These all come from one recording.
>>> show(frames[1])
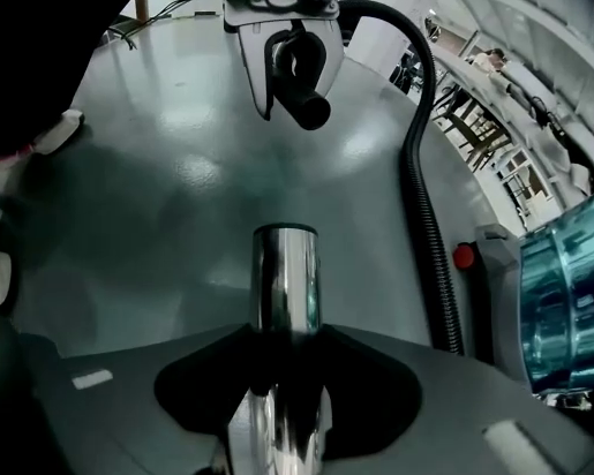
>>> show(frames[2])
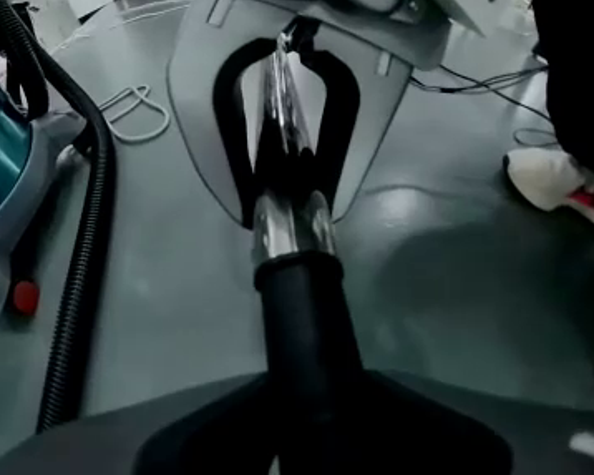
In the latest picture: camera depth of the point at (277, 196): 4.6 inches
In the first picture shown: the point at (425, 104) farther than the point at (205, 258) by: 4.9 inches
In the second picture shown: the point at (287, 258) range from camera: 4.1 inches
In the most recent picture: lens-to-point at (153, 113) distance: 17.0 inches
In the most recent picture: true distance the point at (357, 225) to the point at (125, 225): 11.9 inches
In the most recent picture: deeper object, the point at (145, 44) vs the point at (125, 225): The point at (145, 44)
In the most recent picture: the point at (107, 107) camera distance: 18.8 inches
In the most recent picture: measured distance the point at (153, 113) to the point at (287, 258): 19.6 inches
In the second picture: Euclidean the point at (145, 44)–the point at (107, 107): 16.8 inches
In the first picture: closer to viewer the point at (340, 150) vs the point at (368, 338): The point at (368, 338)
